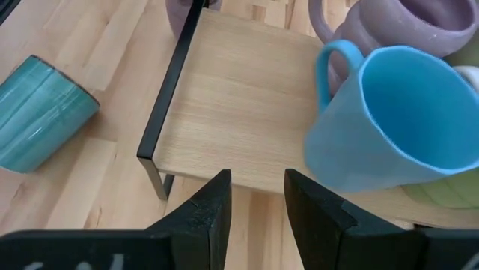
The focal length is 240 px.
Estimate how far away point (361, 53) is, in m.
0.176
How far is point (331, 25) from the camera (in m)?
0.534
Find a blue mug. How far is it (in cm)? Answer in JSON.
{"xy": [398, 152], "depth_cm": 13.0}
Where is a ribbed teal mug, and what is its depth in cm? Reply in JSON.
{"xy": [47, 105], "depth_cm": 27.1}
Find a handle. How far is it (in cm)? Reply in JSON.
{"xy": [345, 47], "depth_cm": 17.6}
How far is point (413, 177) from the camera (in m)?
0.143
